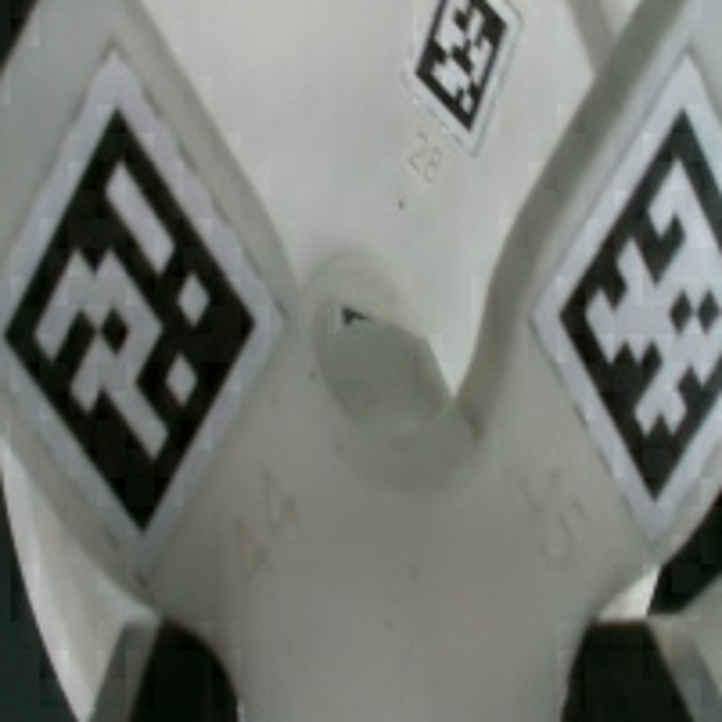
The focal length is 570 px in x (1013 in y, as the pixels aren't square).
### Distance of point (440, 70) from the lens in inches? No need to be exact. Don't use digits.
Seven inches

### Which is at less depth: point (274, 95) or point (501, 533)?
Point (501, 533)

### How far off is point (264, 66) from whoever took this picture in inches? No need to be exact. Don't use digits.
Five inches

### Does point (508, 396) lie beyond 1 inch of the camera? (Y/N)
Y

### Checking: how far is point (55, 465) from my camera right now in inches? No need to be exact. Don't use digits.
Two inches

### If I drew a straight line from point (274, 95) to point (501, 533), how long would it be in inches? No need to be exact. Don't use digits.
Four inches

